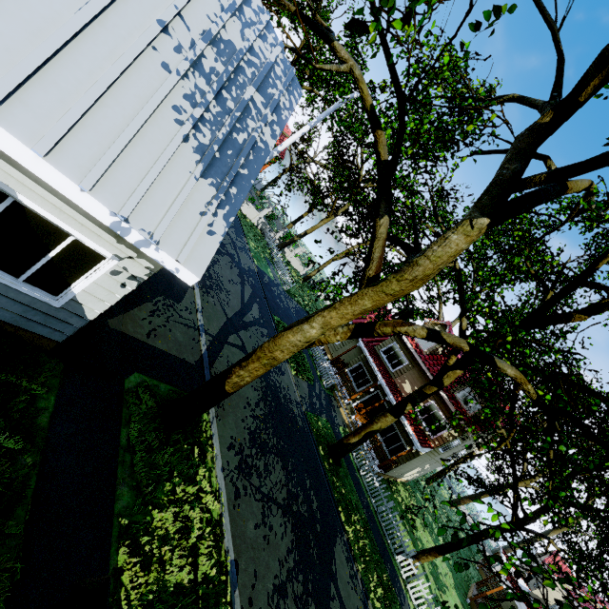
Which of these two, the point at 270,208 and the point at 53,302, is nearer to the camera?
the point at 53,302

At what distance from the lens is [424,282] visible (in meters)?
5.57

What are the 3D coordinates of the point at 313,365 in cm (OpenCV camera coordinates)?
(62, 424, 2102)

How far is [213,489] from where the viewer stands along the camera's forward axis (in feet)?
24.1

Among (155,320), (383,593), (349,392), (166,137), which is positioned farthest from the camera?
(349,392)

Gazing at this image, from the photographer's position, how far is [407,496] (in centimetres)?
2292

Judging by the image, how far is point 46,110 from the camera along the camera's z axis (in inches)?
125

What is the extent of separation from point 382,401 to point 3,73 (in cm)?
2056

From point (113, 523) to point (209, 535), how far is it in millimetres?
2350

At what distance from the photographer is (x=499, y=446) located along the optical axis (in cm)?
751

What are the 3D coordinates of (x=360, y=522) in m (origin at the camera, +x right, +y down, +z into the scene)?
(2.44, 9.58, 13.36)

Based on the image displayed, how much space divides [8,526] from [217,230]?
4820 millimetres

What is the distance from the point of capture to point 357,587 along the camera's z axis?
34.2 feet

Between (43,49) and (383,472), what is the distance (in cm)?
2243

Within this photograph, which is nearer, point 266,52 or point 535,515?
point 266,52

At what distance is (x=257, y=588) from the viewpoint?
22.4ft

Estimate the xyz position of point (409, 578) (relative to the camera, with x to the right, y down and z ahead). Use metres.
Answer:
(4.74, 12.33, 13.72)

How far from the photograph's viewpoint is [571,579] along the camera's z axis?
6051mm

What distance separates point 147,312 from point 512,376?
926 cm

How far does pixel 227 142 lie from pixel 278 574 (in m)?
9.80

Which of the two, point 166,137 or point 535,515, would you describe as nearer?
point 166,137

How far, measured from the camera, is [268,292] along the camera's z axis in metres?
21.9

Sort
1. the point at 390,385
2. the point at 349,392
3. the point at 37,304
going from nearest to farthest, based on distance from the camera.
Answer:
the point at 37,304 < the point at 390,385 < the point at 349,392
